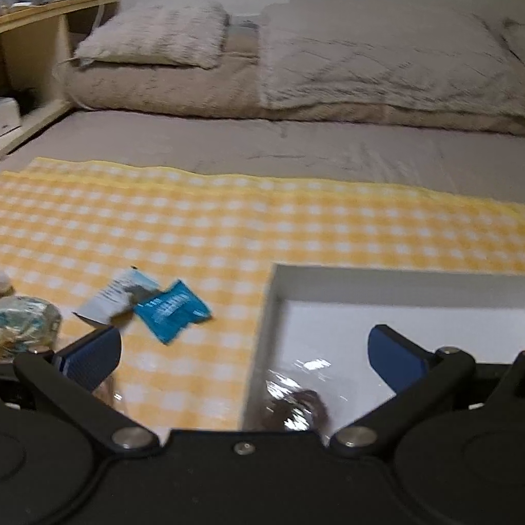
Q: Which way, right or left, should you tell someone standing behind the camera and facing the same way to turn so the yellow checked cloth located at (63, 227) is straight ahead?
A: left
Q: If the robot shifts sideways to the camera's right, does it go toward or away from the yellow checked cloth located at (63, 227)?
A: away from
